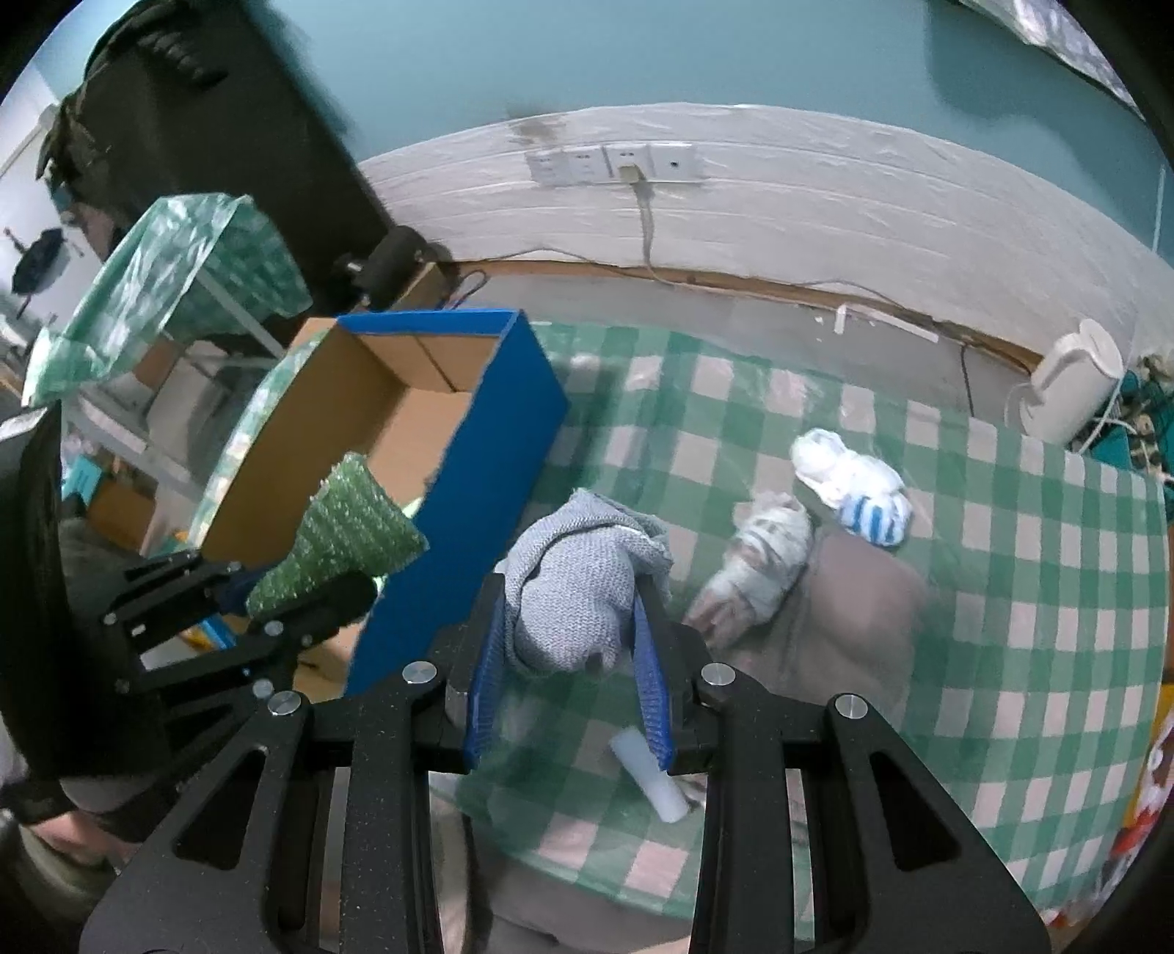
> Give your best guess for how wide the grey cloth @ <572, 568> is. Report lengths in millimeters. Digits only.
43
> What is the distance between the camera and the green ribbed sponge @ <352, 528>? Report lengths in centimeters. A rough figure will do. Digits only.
16
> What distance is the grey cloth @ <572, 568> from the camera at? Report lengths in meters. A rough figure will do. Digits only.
0.11
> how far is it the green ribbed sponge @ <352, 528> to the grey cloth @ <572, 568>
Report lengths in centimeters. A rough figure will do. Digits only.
10
